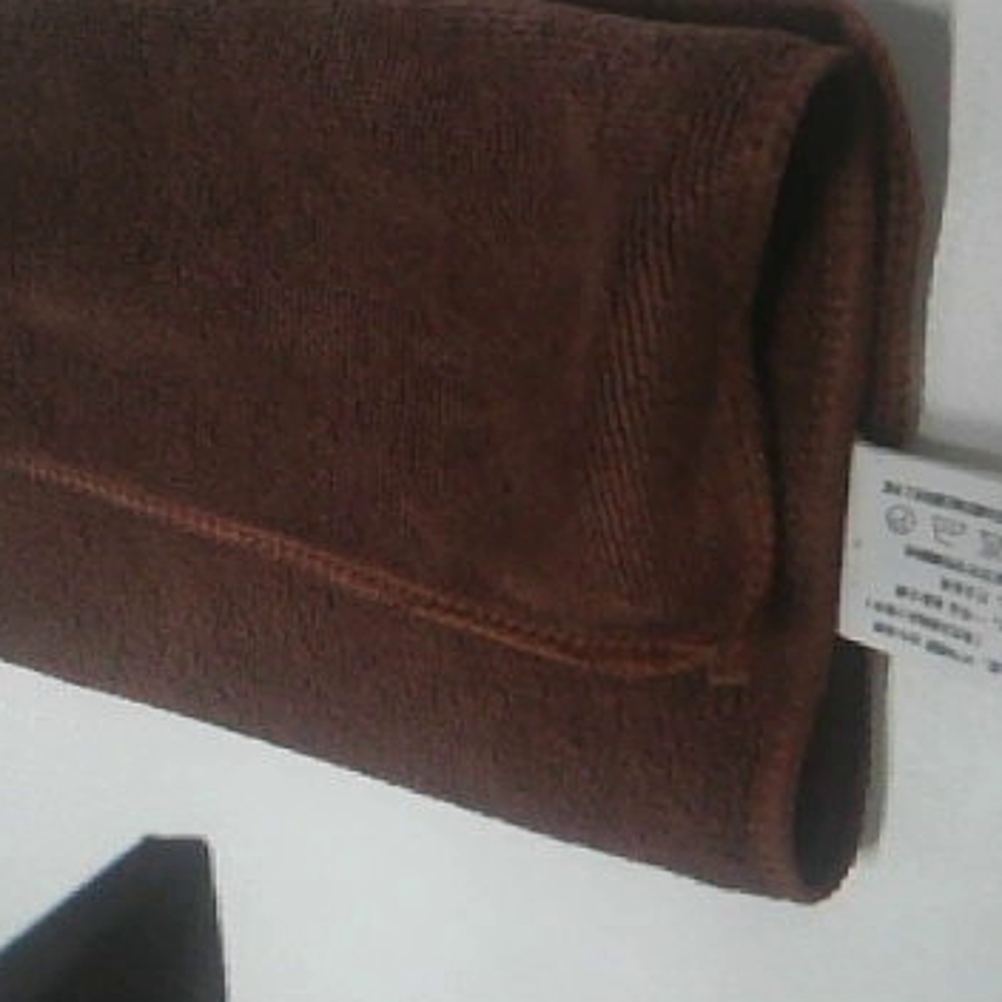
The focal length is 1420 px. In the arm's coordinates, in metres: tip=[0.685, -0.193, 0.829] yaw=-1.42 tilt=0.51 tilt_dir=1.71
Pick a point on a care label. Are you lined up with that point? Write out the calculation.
Care label: pixel (983, 547)
Going straight down, the gripper lands at: (892, 631)
Gap right in the image ≈ 0.010 m
Gap up in the image ≈ 0.014 m
Image right, in the arm's axes = (cos(yaw), sin(yaw)) = (cos(-1.42), sin(-1.42)) = (0.150, -0.989)
Image up, in the arm's axes = (-sin(yaw), cos(yaw)) = (0.989, 0.150)
Move = gap right · image right + gap up · image up = 0.010 · (0.150, -0.989) + 0.014 · (0.989, 0.150) = (0.015, -0.008) m
Goal = tip + move = (0.685, -0.193) + (0.015, -0.008) = (0.700, -0.201) m
Length of the move = √(0.015² + (-0.008)²) = 0.017 m
Lined up (within 0.02 m)? 0.017 < 0.02, so yes
